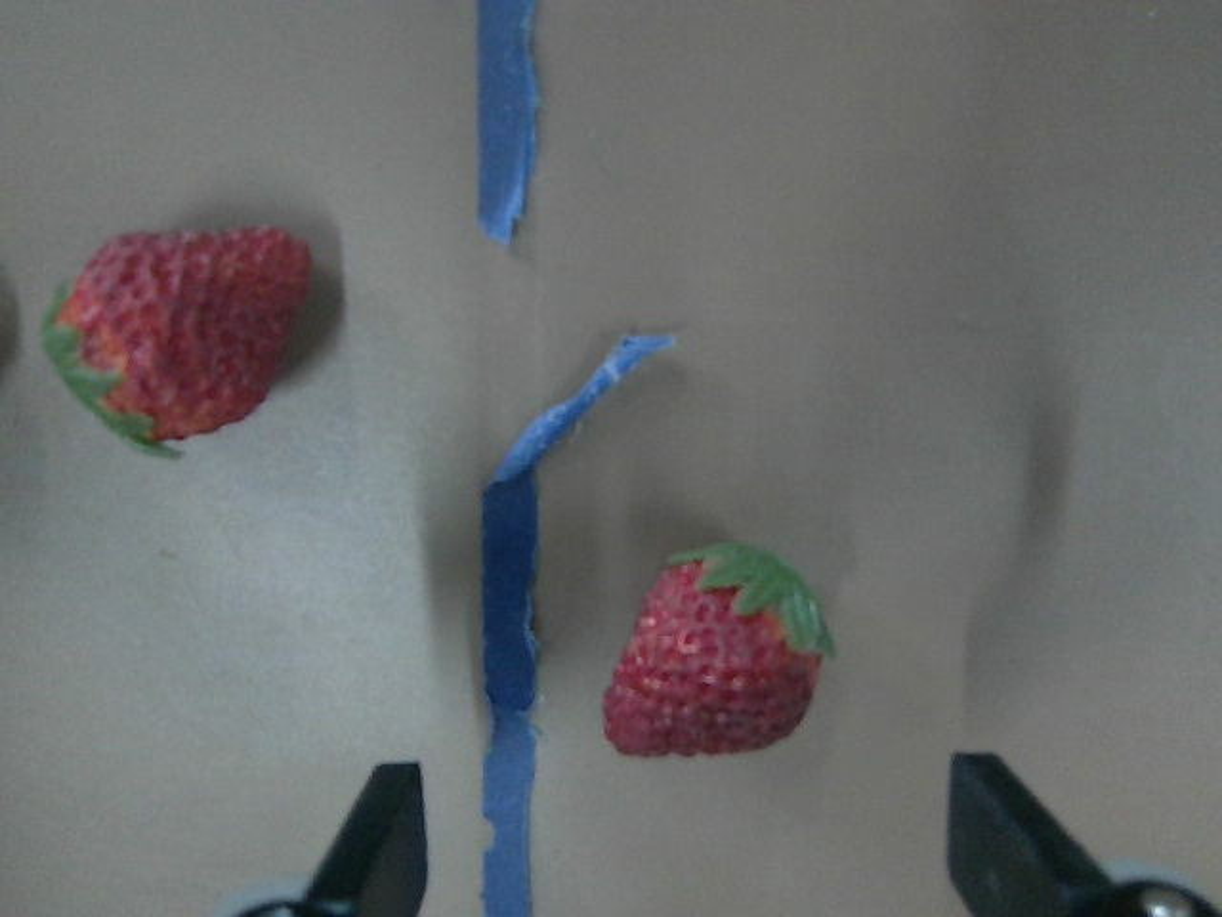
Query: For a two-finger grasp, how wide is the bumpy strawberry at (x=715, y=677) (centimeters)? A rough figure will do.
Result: 3 centimeters
